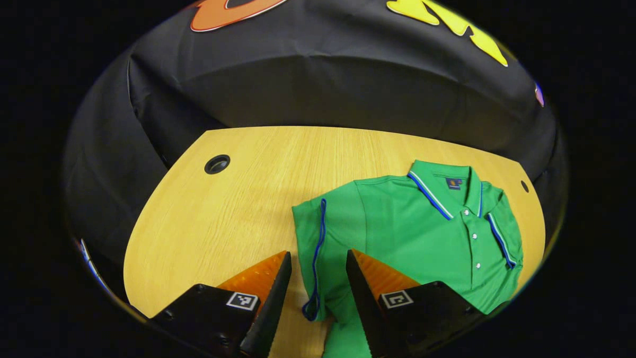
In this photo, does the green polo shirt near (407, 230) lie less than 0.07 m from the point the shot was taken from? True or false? False.
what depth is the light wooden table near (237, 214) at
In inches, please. About 7.7 in.
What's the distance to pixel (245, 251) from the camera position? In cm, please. 16.0 cm, roughly.
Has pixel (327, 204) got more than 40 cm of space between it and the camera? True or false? False.
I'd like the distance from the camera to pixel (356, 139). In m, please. Around 0.317 m.
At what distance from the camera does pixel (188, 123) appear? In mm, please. I'd estimate 350 mm.
